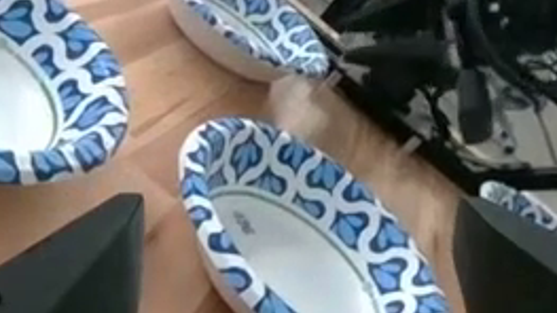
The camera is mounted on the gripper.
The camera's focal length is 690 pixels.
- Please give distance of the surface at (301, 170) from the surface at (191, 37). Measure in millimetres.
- 176 mm.
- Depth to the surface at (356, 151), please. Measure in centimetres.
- 64.3 cm.
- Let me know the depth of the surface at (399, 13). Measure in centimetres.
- 72.6 cm.
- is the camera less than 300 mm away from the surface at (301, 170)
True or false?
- False.
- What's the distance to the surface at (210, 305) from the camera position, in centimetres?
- 35.0 cm.
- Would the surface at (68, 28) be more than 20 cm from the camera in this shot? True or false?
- True.
